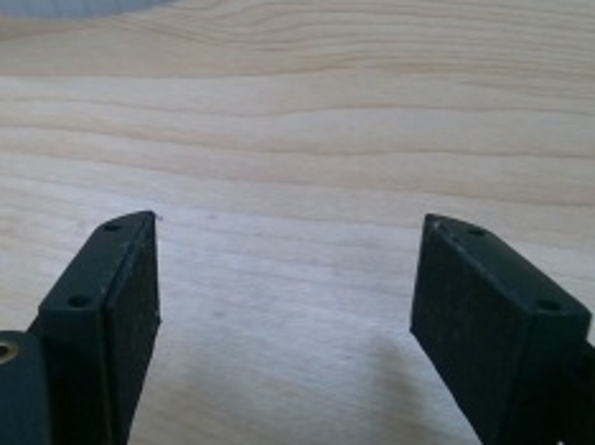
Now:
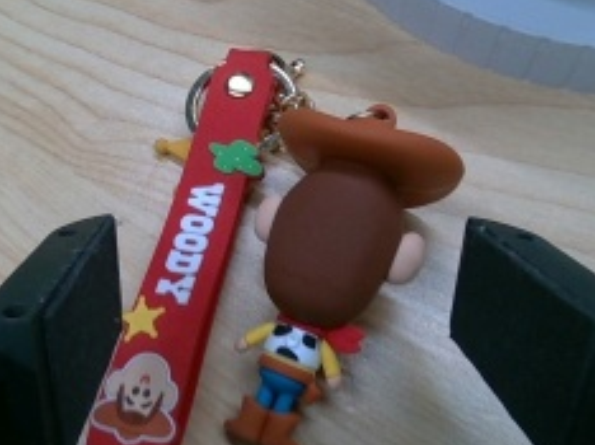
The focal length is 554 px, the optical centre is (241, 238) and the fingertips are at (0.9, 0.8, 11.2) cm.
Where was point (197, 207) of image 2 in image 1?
out of view
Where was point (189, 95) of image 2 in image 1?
out of view
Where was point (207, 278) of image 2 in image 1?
out of view
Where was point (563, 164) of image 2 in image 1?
[51, 70]
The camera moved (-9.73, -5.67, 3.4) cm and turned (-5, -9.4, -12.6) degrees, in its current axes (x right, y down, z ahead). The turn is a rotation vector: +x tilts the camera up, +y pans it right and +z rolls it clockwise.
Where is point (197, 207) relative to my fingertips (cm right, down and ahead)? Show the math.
Same point in image 1: out of view, so can't triangulate
Depth by eye ≈ 13.2 cm
Right of the camera = (x - centre x) * depth / focal length = (197 - 241) * 13.2 / 554 = -1.0 cm
Down from the camera = (y - centre y) * depth / focal length = (207 - 238) * 13.2 / 554 = -0.7 cm
From the fingertips = (right, down, depth) - fingertips = (-1.0, -0.7, 13.2) - (0.9, 0.8, 11.2) = (-1.9, -1.5, 2.0) cm
Would closing now pinch that exact spot? no
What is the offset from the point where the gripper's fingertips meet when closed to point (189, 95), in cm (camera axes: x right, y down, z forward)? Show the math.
Same point in image 1: out of view, so can't triangulate
Depth by eye ≈ 15.2 cm
Right of the camera = (x - centre x) * depth / focal length = (189 - 241) * 15.2 / 554 = -1.4 cm
Down from the camera = (y - centre y) * depth / focal length = (95 - 238) * 15.2 / 554 = -3.9 cm
From the fingertips = (right, down, depth) - fingertips = (-1.4, -3.9, 15.2) - (0.9, 0.8, 11.2) = (-2.3, -4.7, 4.0) cm
Would closing now pinch that exact spot? no
